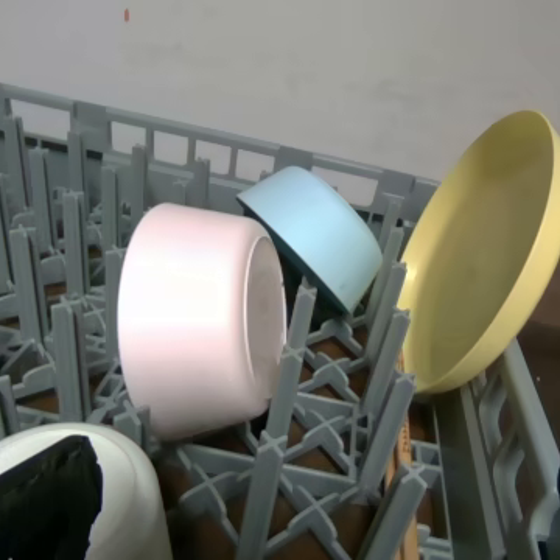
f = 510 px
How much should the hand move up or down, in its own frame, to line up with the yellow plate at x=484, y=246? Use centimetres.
5.3 centimetres down
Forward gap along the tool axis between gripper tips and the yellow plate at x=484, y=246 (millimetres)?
about 237 millimetres
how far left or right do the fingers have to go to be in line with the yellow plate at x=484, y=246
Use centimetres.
10.7 centimetres right
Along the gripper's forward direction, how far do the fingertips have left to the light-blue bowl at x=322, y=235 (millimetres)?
about 232 millimetres
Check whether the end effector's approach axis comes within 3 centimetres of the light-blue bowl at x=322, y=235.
no
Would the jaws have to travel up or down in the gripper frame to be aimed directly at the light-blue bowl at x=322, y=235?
down
